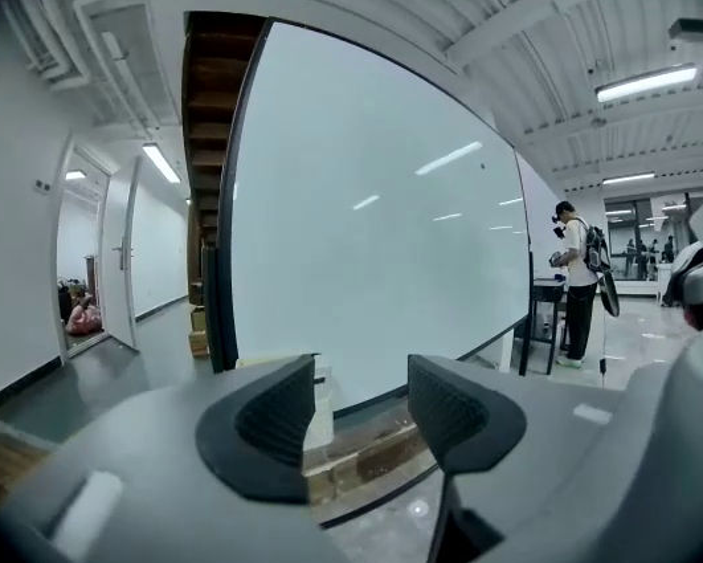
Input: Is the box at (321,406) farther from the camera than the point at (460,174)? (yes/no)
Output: no
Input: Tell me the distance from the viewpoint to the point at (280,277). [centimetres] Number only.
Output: 30.7
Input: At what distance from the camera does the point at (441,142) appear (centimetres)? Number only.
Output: 45.6
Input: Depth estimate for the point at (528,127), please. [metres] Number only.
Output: 1.660
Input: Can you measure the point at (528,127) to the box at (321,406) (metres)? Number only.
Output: 3.615
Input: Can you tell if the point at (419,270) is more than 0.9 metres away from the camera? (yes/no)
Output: no
